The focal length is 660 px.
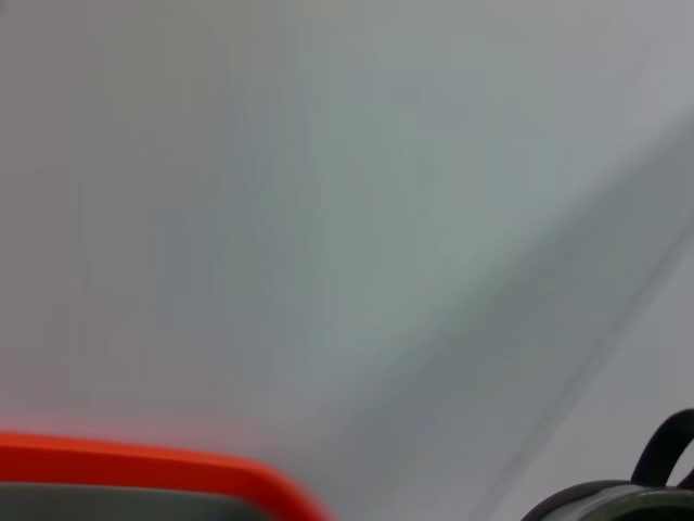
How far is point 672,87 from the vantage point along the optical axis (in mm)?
594

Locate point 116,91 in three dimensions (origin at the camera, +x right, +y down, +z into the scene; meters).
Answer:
(-0.092, -0.071, 0.273)

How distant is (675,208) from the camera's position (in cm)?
75.9

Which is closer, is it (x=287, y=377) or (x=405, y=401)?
(x=287, y=377)

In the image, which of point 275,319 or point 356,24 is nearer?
point 356,24

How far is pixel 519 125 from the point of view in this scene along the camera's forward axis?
47.3 cm

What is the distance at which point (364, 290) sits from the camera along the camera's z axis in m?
0.47

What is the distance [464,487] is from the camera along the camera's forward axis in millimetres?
774

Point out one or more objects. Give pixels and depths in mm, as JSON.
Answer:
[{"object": "orange clip", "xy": [141, 461], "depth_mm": 390}]

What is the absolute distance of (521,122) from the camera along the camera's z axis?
0.47 m

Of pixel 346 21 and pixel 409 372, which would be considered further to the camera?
pixel 409 372

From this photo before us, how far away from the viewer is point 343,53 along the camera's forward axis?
338 mm

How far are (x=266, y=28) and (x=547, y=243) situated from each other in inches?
15.27

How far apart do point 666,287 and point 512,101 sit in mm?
456

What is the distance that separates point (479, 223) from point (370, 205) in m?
0.13

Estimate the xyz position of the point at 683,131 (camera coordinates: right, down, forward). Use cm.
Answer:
(34.1, -13.3, 66.2)

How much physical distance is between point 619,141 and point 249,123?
1.287ft

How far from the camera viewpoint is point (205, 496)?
431mm
